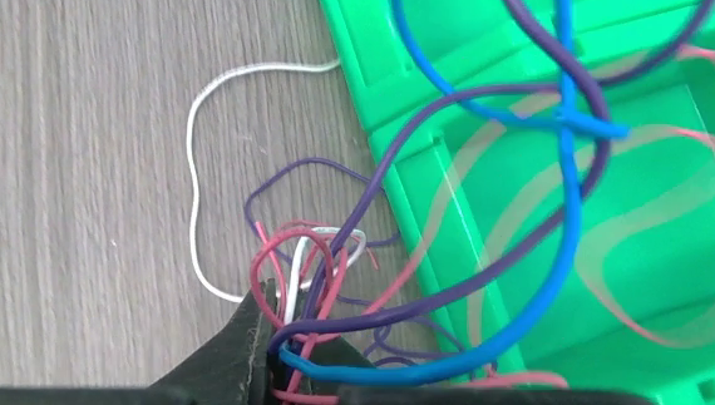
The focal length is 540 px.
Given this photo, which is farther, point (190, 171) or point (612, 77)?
point (190, 171)

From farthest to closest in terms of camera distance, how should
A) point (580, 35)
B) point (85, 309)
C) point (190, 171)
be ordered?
point (190, 171) > point (85, 309) > point (580, 35)

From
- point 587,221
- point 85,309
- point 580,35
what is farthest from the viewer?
point 587,221

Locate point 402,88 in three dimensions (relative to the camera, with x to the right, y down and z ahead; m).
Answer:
(0.016, -0.042, 0.206)

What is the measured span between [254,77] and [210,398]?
196 mm

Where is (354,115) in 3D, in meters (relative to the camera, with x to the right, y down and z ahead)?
(-0.002, -0.039, 0.252)

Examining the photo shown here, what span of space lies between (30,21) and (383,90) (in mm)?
161

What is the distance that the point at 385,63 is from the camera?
21.3cm

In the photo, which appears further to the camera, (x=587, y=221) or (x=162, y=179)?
(x=587, y=221)

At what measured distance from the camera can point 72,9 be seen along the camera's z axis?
0.236m

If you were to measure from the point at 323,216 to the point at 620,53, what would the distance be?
0.408 feet

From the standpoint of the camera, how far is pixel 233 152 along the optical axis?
238 millimetres

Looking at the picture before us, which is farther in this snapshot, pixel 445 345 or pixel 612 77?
pixel 445 345

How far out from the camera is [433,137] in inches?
7.95

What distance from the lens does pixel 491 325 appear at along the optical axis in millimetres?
195

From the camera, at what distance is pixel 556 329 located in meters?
0.246

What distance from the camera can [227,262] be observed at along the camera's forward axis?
0.745ft

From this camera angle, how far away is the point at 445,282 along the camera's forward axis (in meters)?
0.204

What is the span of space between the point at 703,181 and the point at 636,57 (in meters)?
0.115

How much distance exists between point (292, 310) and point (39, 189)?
0.508 feet

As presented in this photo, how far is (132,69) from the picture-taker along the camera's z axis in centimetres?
23.6

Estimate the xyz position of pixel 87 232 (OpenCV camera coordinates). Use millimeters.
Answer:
(-115, 13, 218)

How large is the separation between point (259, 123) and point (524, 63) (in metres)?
0.115
